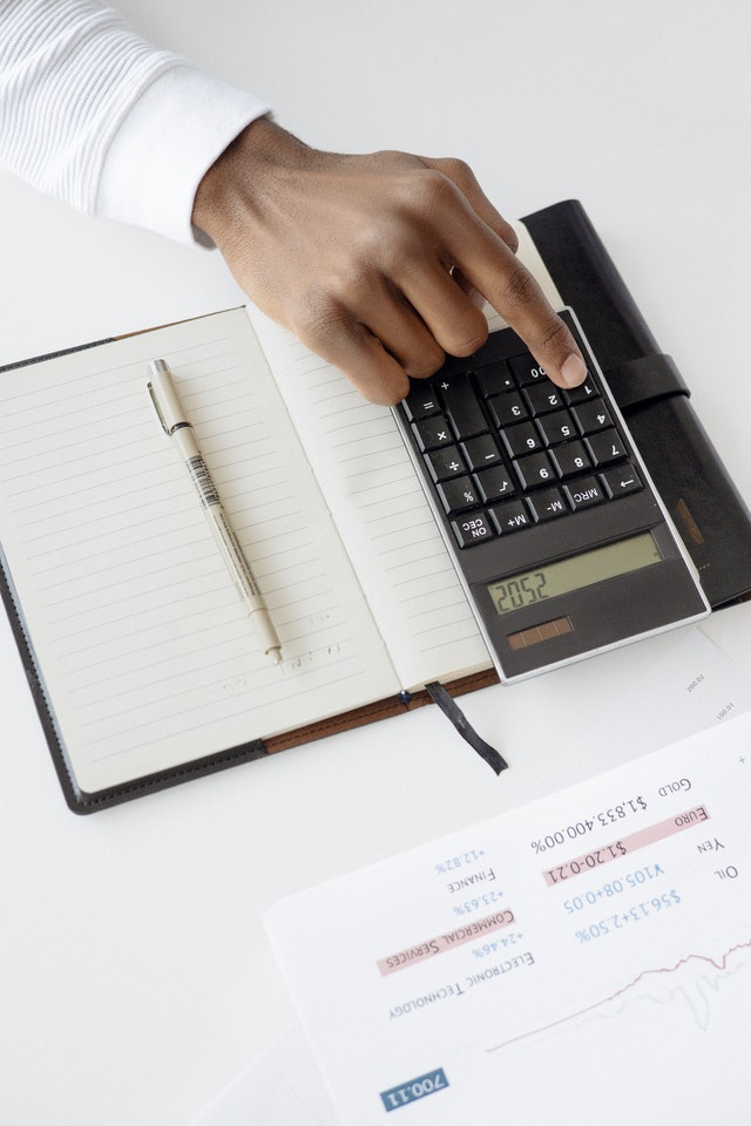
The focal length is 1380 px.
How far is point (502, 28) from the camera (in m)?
0.694
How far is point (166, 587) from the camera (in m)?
0.559
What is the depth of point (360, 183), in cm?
57.7
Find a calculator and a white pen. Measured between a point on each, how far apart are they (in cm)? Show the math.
Calculator: at (545, 508), depth ~ 56.2 cm
White pen: at (211, 501), depth ~ 56.5 cm
Offset across the image ~ 13.6 cm
Depth offset = 56.5 - 56.2 = 0.3 cm
Total distance = sqrt(offset across the image**2 + depth offset**2) = sqrt(13.6**2 + 0.3**2) = 13.6 cm
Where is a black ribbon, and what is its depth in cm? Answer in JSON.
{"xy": [465, 726], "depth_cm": 55.2}
